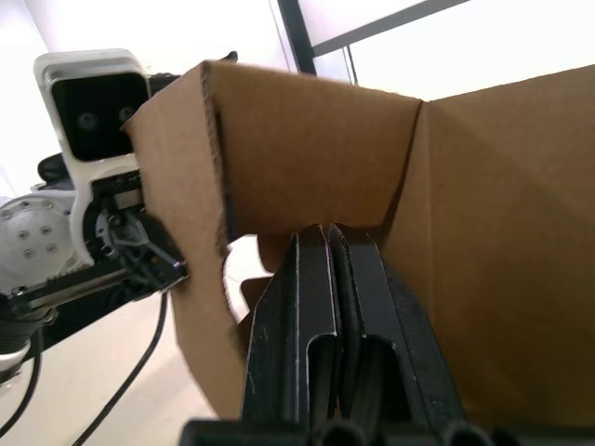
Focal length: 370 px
depth to the box at (307,158) (m): 0.10
